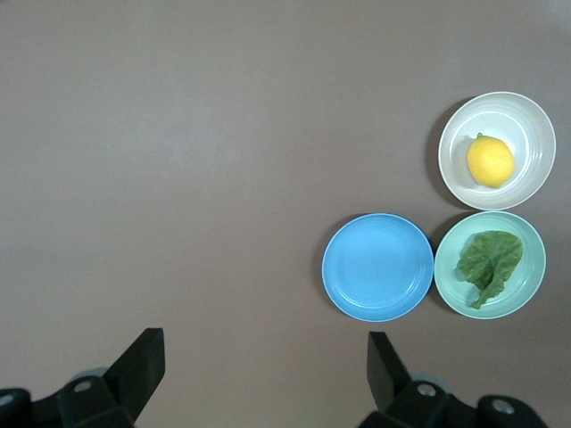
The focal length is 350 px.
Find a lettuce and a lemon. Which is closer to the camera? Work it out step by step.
Lettuce: at (491, 258), depth ≈ 61.7 cm
Lemon: at (491, 158), depth ≈ 55.1 cm
Depths: 55.1 < 61.7
Closer to the camera: lemon
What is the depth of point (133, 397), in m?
0.122
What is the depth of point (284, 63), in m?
0.586
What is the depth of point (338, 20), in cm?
57.6
